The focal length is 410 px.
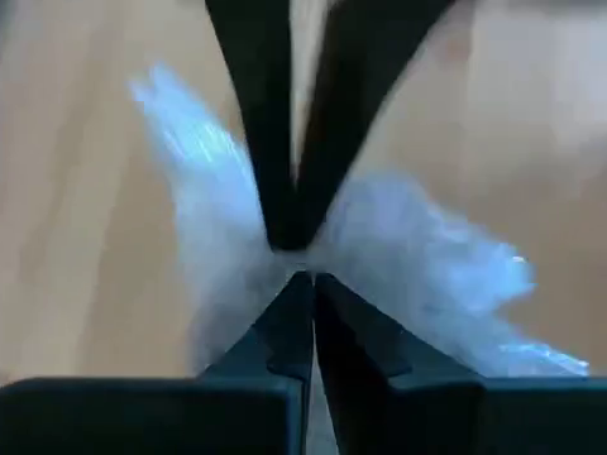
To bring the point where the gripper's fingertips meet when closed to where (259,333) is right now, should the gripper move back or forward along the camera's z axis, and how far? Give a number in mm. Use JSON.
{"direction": "back", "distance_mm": 38}

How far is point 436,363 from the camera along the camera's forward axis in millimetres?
63

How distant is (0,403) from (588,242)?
22.2 cm

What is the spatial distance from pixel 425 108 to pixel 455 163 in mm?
31

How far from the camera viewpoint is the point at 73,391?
0.108 ft

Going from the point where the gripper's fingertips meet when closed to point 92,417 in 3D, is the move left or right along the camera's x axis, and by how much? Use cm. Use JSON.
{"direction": "left", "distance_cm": 2.3}

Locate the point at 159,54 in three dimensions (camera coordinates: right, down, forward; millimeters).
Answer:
(-75, -90, 210)

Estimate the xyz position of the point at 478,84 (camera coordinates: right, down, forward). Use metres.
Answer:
(0.086, -0.071, 0.205)

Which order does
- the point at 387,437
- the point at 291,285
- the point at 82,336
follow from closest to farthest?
the point at 387,437 → the point at 291,285 → the point at 82,336

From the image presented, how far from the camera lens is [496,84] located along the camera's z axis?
0.205 metres

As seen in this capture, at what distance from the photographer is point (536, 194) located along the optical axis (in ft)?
0.639

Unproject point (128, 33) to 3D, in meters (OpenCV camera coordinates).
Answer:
(-0.093, -0.103, 0.212)

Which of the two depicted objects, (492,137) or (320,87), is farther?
(492,137)

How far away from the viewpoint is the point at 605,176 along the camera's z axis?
0.645 feet

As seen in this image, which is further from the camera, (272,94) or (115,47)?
(115,47)

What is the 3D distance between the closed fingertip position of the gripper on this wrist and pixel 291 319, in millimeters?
33

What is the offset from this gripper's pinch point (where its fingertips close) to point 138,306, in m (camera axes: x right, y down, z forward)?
(-0.082, 0.018, 0.076)

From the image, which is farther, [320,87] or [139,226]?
[139,226]

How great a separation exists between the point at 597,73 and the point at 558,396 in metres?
0.230

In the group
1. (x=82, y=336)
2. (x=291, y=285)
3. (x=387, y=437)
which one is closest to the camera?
(x=387, y=437)

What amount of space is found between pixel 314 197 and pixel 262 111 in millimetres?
20

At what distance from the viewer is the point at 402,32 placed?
0.215ft

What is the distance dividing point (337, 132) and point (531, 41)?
189 mm

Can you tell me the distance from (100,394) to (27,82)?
0.768 ft

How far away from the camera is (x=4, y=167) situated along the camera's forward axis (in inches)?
7.78

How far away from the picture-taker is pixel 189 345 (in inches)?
7.20

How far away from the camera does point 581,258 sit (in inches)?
7.48
